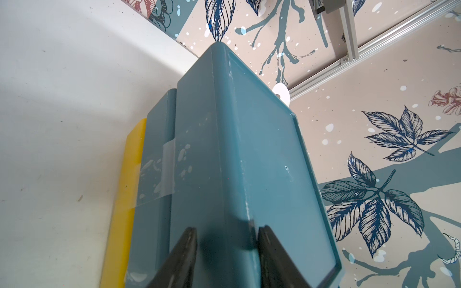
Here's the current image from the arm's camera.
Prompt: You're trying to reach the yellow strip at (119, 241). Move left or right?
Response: left

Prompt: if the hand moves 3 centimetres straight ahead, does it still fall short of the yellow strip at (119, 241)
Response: yes

